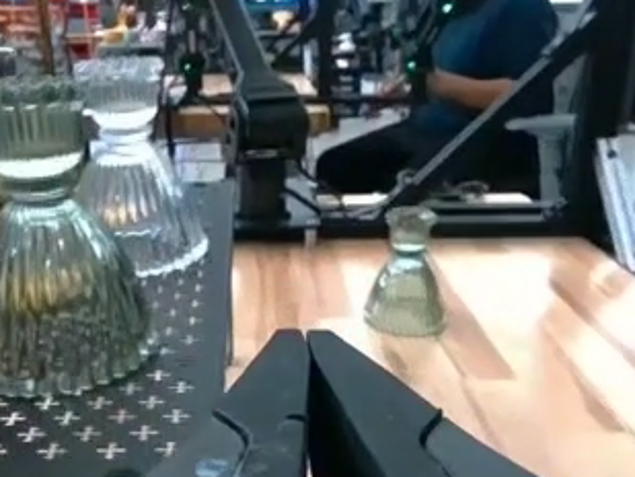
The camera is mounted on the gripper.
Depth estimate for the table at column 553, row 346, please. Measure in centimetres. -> 52.3 cm
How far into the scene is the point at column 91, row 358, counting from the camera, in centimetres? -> 20.4 cm
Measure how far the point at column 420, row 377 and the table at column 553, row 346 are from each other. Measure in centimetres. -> 12.1 cm
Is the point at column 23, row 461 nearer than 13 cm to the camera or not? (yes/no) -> no
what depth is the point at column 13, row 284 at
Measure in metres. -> 0.202 m
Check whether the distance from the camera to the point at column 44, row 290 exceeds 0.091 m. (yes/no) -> yes
